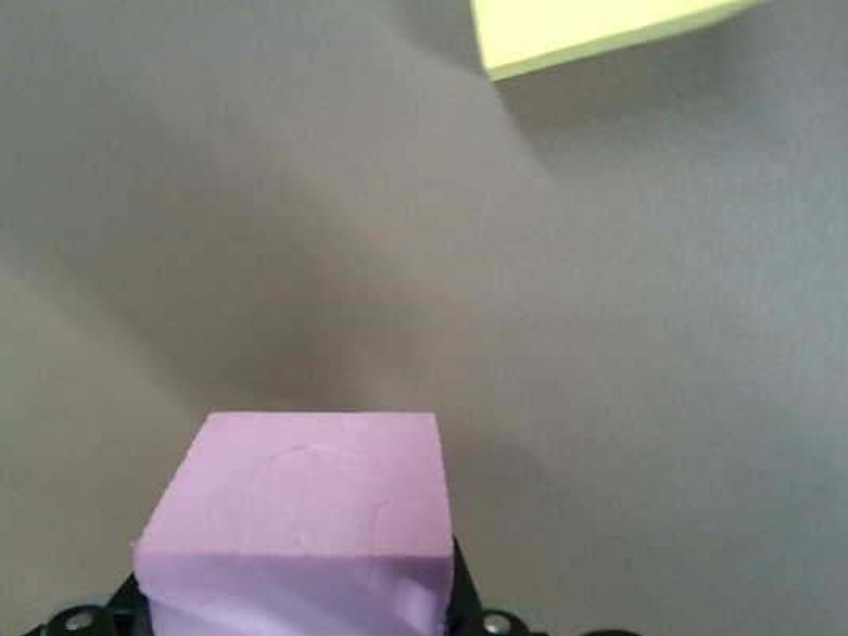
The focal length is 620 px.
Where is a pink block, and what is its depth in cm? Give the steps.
Location: (295, 547)
Opposite edges: (135, 567), (452, 567)
Span in pixels = 452 - 135 = 317 px
Physical span ≈ 6.2 cm
Depth = focal length × physical span / span in pixels = 620 × 6.2 / 317 = 12.1 cm
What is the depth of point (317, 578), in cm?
11.8
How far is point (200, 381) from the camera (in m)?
0.265
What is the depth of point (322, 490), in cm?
13.6
